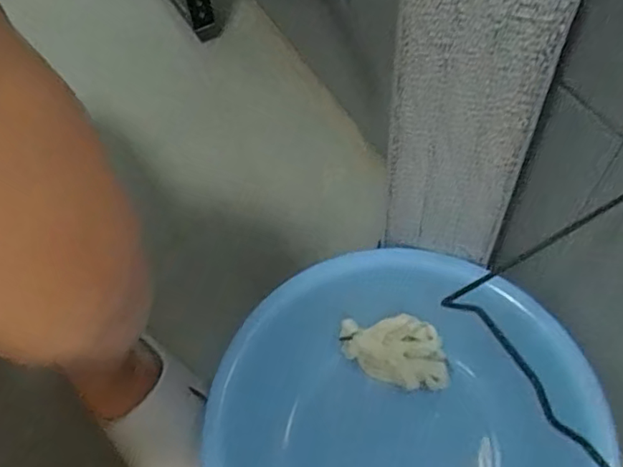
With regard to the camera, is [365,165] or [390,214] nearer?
[390,214]

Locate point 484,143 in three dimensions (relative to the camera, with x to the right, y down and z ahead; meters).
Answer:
(0.133, -0.069, 0.442)

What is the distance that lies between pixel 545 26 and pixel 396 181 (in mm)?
190

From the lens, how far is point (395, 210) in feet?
1.774

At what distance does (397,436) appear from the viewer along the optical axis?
0.576 meters

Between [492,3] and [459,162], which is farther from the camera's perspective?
[459,162]

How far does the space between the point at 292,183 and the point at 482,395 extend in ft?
1.397

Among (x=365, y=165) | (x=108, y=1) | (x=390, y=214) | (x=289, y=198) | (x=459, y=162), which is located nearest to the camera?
(x=459, y=162)

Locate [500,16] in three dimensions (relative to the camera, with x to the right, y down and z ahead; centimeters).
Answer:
(11.9, -13.7, 36.2)

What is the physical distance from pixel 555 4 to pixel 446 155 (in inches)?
5.82

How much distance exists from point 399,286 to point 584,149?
0.223m

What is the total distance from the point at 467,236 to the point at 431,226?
1.38 inches

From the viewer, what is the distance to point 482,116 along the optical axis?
0.422 m

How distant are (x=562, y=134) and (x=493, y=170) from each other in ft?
0.188

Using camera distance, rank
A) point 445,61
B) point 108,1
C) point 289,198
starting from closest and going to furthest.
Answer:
point 445,61, point 289,198, point 108,1

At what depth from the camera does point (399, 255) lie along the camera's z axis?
571 mm

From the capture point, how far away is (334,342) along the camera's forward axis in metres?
0.593

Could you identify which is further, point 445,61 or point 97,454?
point 97,454

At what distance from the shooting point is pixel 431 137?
0.457 m

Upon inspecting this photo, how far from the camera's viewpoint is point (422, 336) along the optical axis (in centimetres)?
58.7

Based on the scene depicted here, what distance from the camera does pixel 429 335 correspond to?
0.588 m

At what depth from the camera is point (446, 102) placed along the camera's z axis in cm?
42.2

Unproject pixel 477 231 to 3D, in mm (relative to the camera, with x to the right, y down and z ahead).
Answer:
(154, -2, 535)
